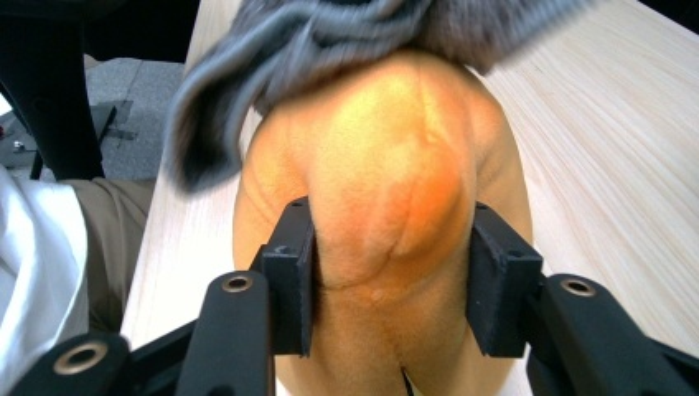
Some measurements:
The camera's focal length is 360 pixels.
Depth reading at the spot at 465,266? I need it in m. 0.085 m.
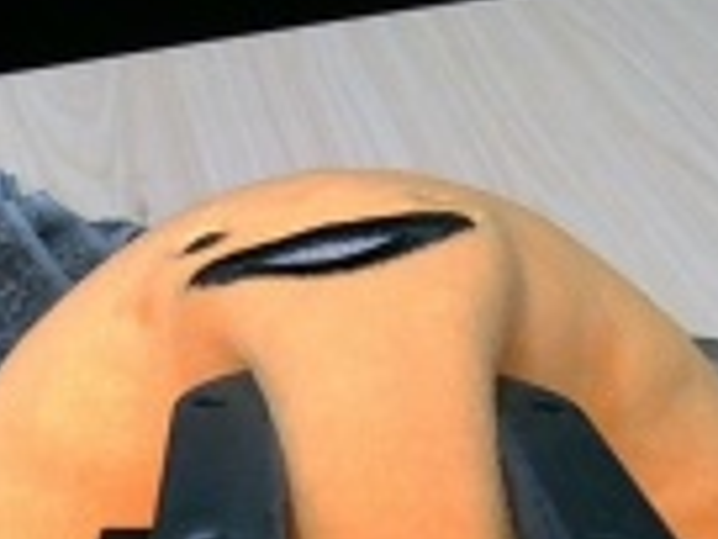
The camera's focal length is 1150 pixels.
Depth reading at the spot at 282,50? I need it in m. 0.562 m.
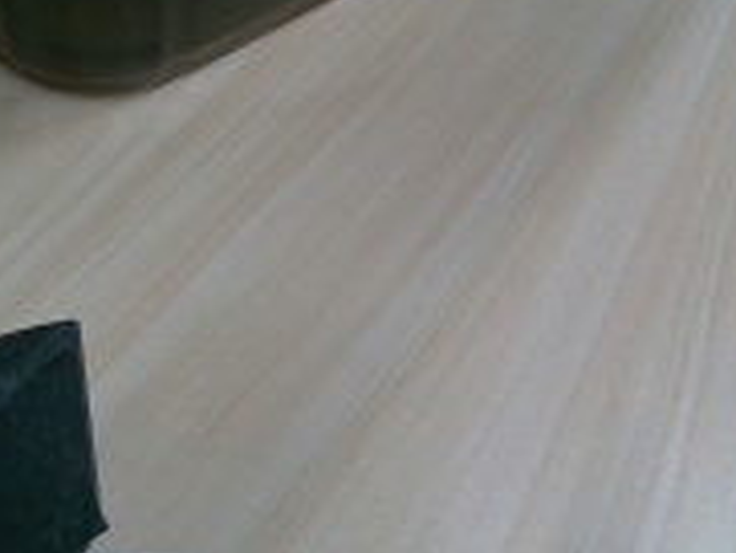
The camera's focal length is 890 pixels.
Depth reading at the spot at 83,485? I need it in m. 0.090 m.
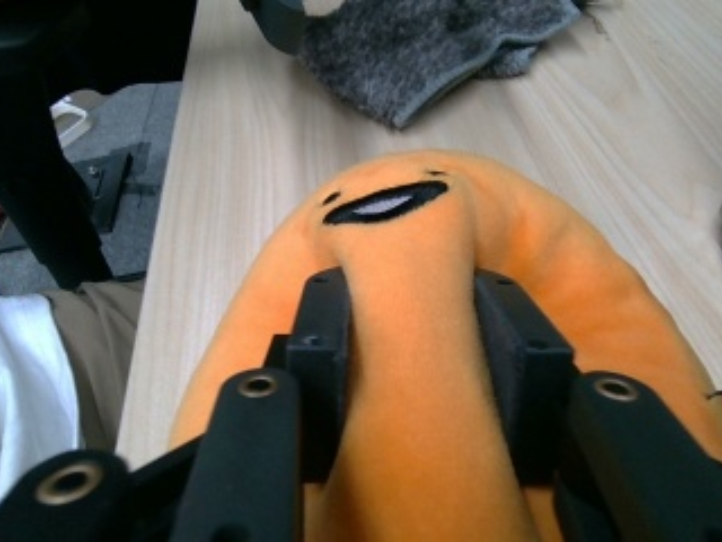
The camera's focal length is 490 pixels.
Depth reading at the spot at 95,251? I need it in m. 0.492 m.
